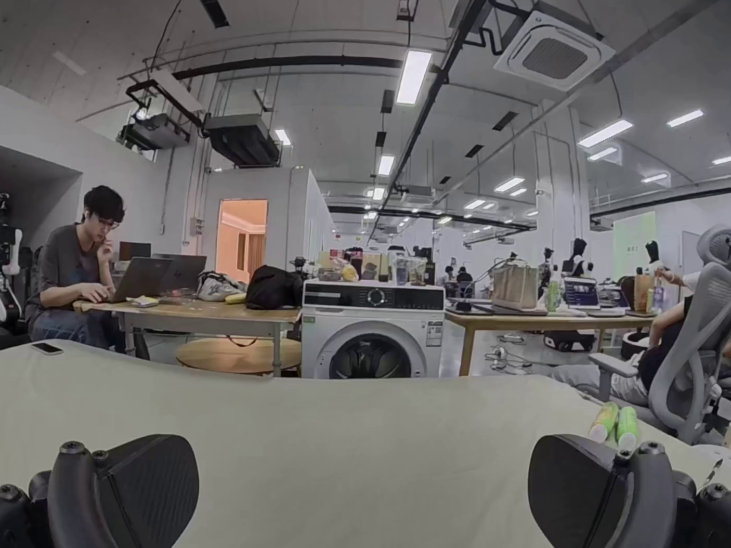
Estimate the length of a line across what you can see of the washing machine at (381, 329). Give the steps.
Physical size ≈ 57.6 cm
Opposite edges: (302, 329), (442, 330)
Size in pixels = √((442 − 302)² + (330 − 329)²) = 140 px
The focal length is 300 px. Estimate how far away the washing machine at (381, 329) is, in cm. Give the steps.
Depth = focal length × physical size ÷ size in pixels = 300 × 57.6 ÷ 140 = 123.4 cm
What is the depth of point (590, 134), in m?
3.460
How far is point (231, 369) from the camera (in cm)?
122.1
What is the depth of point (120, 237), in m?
4.081
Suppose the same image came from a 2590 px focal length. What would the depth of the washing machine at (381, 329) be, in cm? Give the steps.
Depth = focal length × physical size ÷ size in pixels = 2590 × 57.6 ÷ 140 = 1065.6 cm
